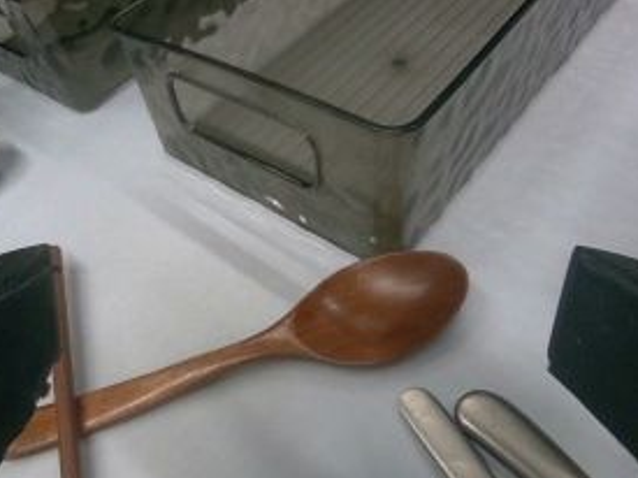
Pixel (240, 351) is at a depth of 7.3 in.
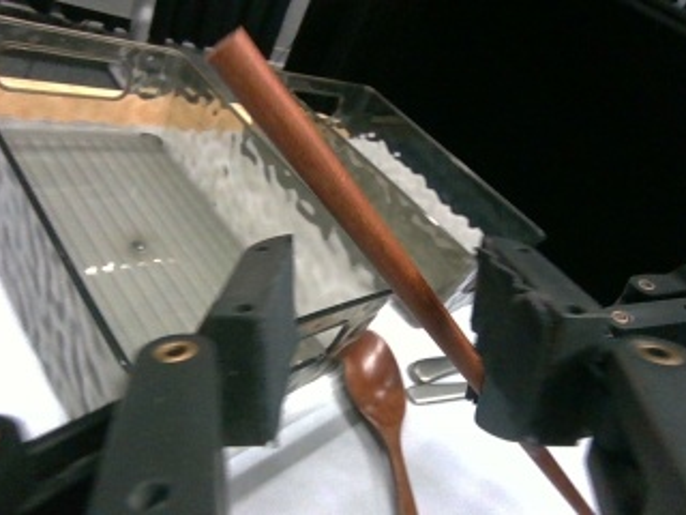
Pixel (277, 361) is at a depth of 3.4 in.
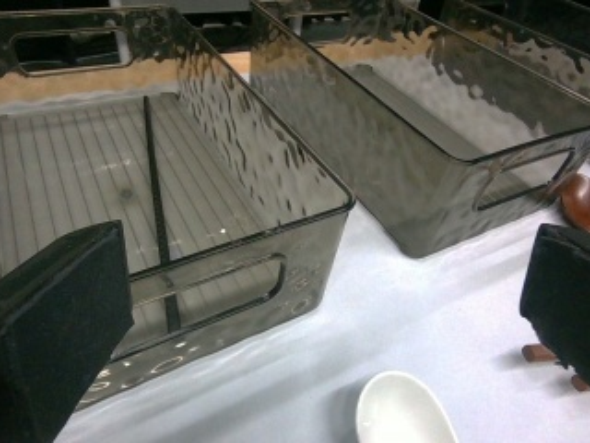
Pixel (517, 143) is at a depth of 13.0 in.
